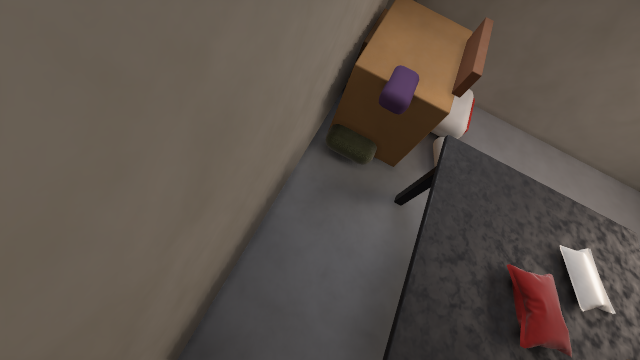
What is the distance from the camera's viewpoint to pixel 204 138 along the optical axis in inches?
18.78

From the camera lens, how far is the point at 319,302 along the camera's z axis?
1.58m

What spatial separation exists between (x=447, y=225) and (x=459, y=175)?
0.30 metres

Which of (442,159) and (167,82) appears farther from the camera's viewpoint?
(442,159)

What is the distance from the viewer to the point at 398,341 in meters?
0.90

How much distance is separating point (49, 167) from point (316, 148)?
72.14 inches

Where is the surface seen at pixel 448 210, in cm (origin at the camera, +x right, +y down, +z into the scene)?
(60.6, 14.4, 117.4)

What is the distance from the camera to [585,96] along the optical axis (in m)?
2.17

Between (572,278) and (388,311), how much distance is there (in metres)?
0.96

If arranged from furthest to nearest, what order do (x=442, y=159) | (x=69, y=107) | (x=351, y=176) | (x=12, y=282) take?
(x=351, y=176), (x=442, y=159), (x=12, y=282), (x=69, y=107)

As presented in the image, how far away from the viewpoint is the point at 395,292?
1700 mm

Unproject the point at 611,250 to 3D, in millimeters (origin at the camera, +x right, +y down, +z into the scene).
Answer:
(1496, 362, 1277)

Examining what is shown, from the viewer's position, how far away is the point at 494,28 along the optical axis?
2.06 metres

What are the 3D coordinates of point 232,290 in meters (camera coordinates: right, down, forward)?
(-0.530, 0.669, 1.508)

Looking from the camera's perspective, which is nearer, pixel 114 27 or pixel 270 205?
pixel 114 27

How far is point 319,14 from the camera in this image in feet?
2.40

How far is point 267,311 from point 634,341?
1749mm

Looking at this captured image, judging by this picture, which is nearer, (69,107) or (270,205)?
(69,107)

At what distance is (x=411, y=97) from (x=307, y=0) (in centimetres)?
101.5

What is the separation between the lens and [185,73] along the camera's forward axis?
34.6 centimetres

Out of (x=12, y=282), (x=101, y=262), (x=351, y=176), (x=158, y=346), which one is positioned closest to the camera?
(x=12, y=282)

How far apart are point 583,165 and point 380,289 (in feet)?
8.89

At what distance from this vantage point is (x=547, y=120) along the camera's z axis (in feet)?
8.08
